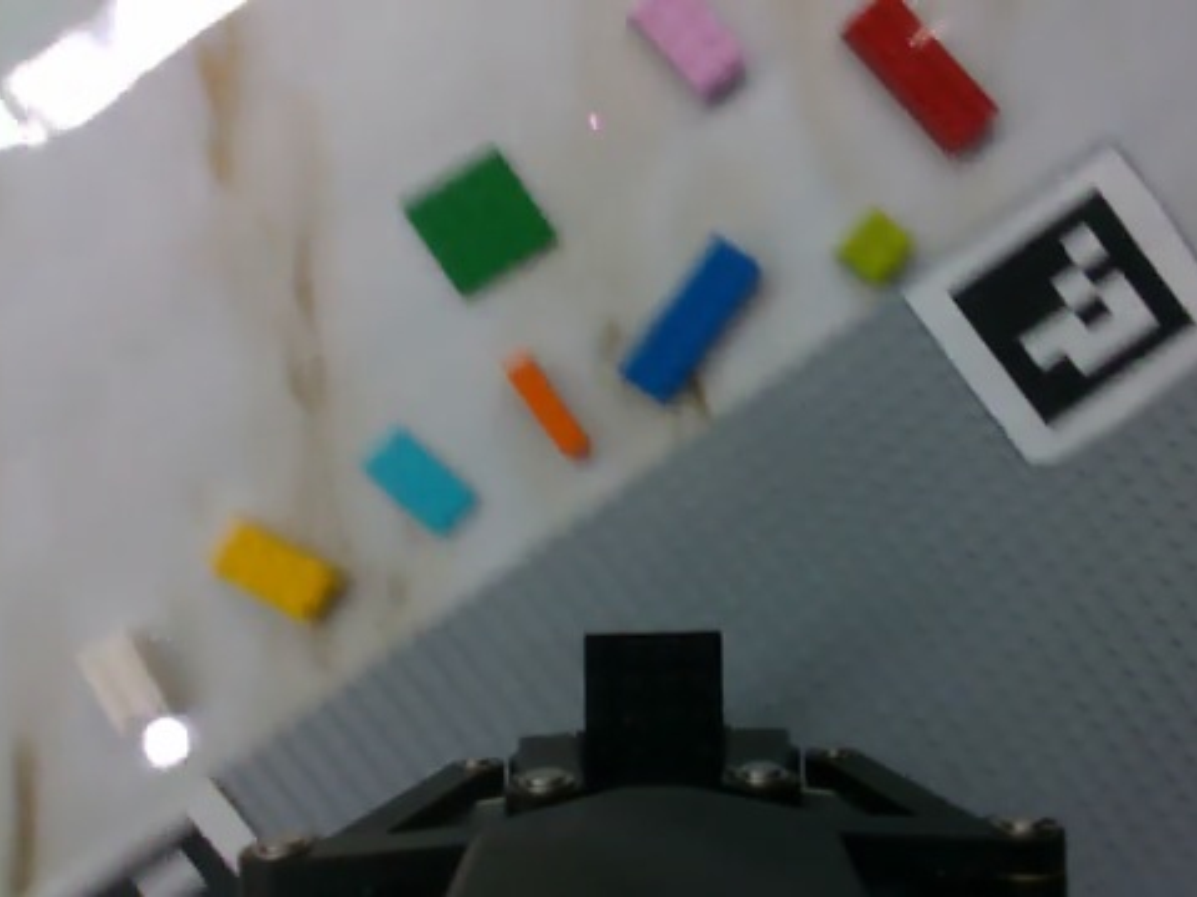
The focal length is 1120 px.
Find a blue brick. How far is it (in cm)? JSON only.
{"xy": [701, 310], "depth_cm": 31.1}
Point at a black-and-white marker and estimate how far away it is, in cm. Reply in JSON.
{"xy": [1073, 312], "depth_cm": 31.8}
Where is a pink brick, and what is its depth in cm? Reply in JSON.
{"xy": [706, 48], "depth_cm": 30.7}
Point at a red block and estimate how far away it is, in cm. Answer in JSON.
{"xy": [896, 46], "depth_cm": 30.9}
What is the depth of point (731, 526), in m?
0.32
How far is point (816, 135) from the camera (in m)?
0.32
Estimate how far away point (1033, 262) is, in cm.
31.7
